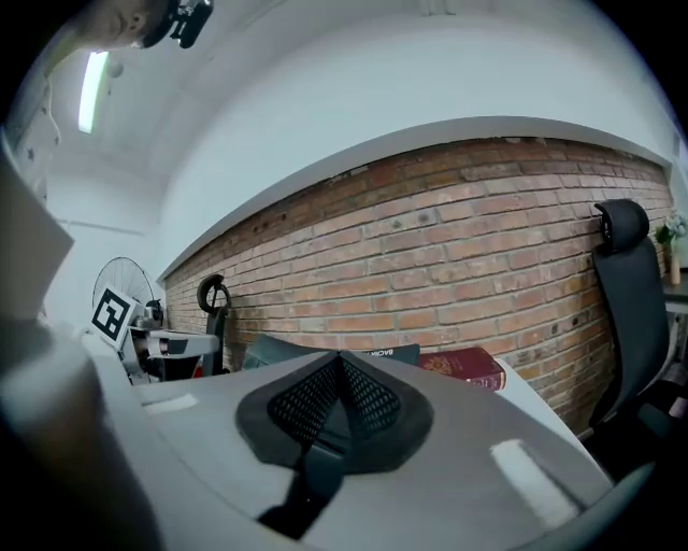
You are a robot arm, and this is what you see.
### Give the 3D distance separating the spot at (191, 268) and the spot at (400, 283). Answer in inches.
63.3

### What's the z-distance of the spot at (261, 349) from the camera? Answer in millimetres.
268

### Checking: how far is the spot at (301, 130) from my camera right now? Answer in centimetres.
49.7

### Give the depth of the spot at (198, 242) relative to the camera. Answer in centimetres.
83.1

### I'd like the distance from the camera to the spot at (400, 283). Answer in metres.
0.470

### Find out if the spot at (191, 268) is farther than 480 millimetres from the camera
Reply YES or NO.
YES

